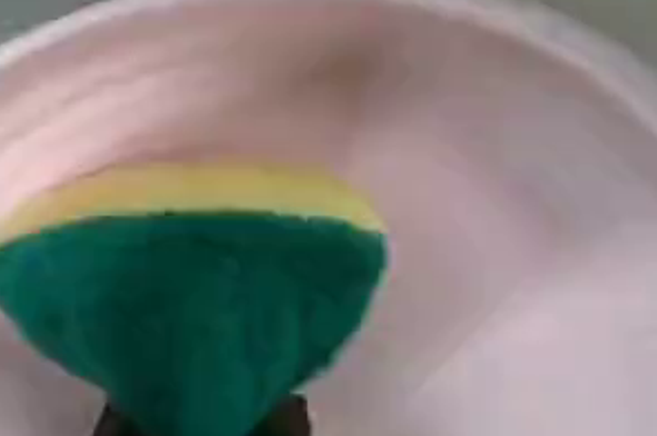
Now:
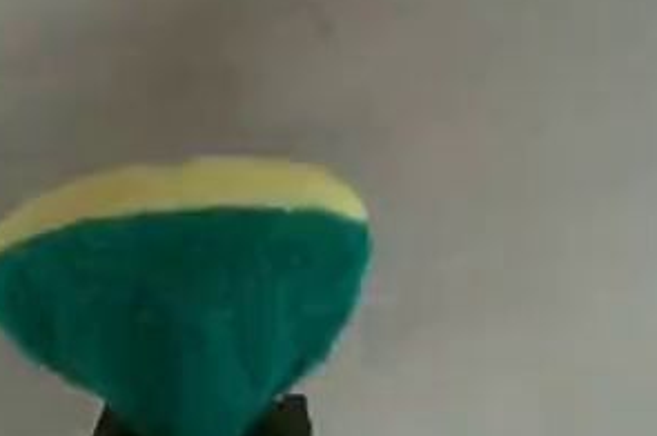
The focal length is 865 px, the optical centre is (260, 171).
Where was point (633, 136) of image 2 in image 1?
out of view
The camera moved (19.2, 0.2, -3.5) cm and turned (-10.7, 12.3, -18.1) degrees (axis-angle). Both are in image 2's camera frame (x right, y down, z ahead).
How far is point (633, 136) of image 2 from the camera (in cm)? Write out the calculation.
Same point in image 1: out of view, so can't triangulate
Depth by eye ≈ 27.4 cm
